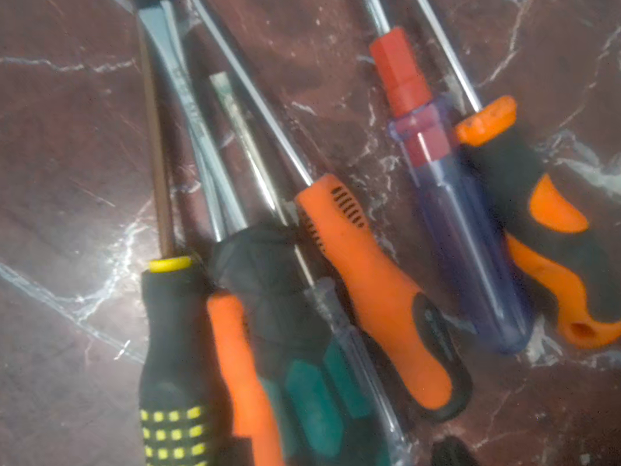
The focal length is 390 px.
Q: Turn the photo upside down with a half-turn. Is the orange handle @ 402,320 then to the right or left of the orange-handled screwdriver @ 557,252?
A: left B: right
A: B
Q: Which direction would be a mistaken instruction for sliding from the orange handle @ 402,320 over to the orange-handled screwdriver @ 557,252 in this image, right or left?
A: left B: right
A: A
